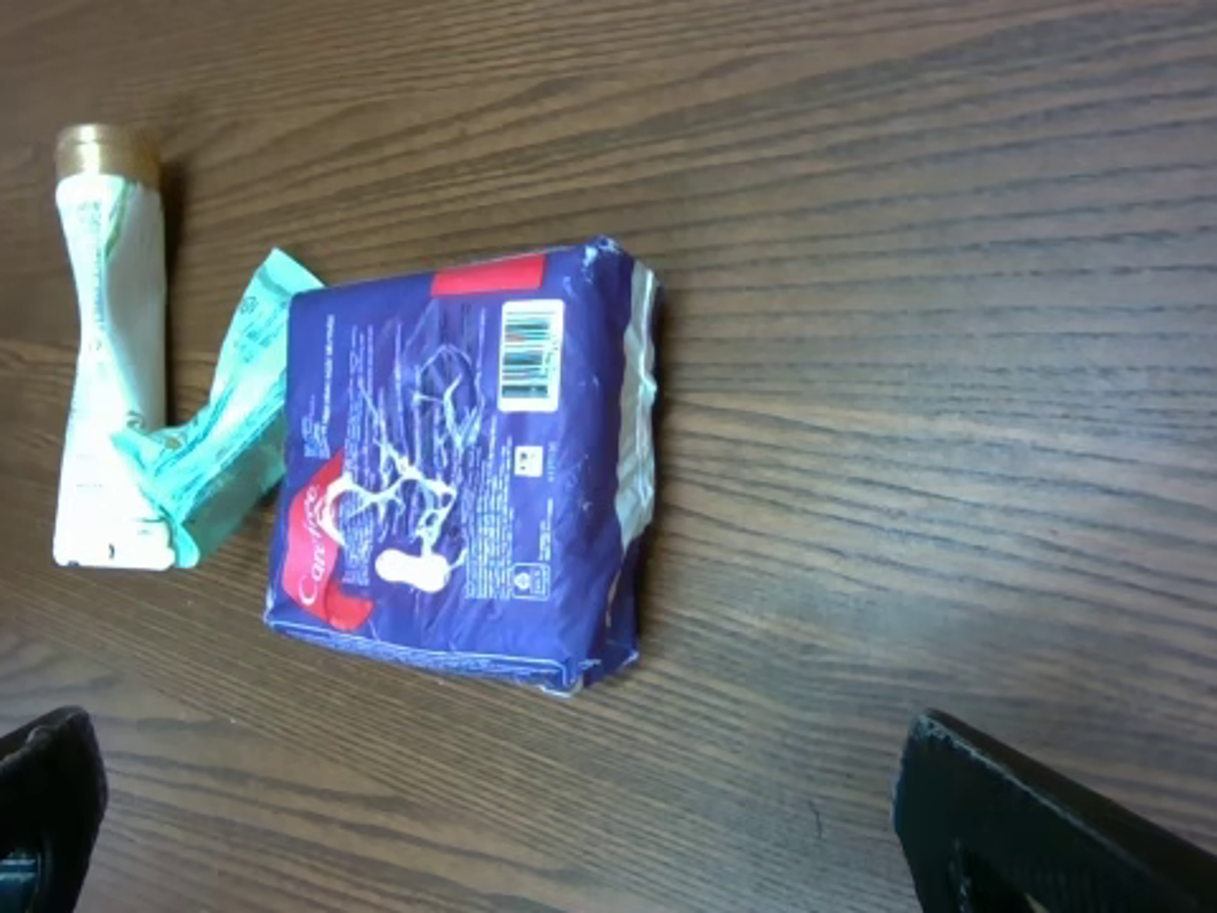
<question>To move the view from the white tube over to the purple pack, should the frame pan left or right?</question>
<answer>right</answer>
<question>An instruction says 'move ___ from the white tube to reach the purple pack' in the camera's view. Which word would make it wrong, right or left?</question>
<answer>left</answer>
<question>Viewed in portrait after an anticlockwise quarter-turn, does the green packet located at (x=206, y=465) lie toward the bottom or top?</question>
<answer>bottom</answer>
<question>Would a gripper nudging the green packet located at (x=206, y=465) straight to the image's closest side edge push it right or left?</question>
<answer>left</answer>
